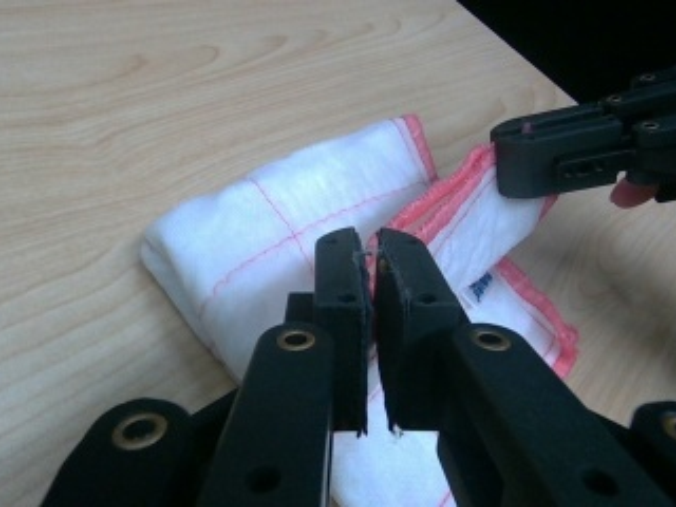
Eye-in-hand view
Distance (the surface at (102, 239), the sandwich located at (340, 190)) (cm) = no sandwich visible
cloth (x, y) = (277, 227)
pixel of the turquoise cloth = can't see any turquoise cloth
